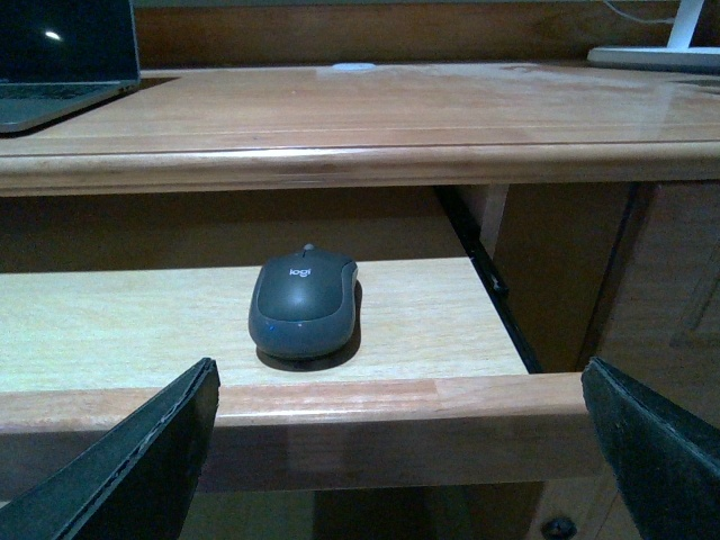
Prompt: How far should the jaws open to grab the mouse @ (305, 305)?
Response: It measures about 55 millimeters.

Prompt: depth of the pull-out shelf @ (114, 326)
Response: I'd say 262 millimeters.

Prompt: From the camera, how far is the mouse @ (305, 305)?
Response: The camera is 226 millimeters from the mouse @ (305, 305).

